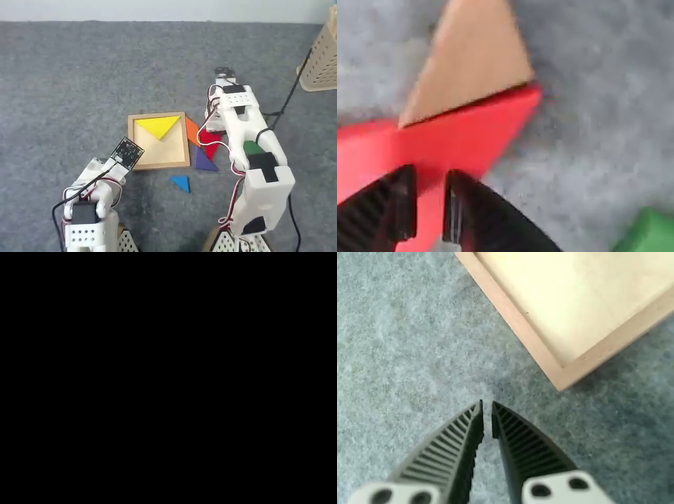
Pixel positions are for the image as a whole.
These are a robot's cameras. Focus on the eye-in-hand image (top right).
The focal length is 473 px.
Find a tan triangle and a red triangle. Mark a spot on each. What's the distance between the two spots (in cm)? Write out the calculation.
Tan triangle: pixel (469, 48), depth: about 10.6 cm
Red triangle: pixel (465, 131), depth: about 11.7 cm
Offset across the image: about 1.9 cm
Depth offset = 11.7 - 10.6 = 1.1 cm
Straight-line distance = sqrt(offset across the image^2 + depth offset^2) = sqrt(1.9^2 + 1.1^2) = 2.2 cm
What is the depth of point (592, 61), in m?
0.11
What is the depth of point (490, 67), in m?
0.11
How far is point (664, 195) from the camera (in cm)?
12.8
